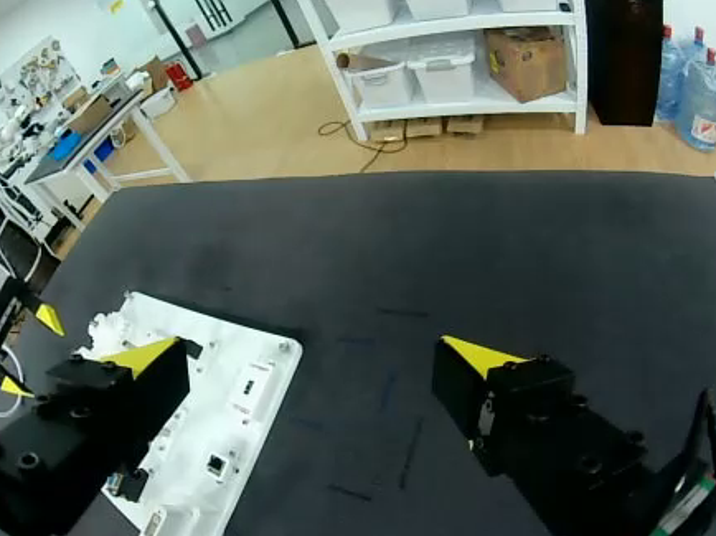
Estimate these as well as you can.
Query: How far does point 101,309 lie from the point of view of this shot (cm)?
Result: About 44.0 centimeters.
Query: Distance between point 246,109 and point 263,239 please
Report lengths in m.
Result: About 2.317 meters.
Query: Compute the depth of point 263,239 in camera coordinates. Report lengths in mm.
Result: About 412 millimeters.
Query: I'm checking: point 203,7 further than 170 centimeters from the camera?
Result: Yes.
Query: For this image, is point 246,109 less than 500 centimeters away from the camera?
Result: Yes.
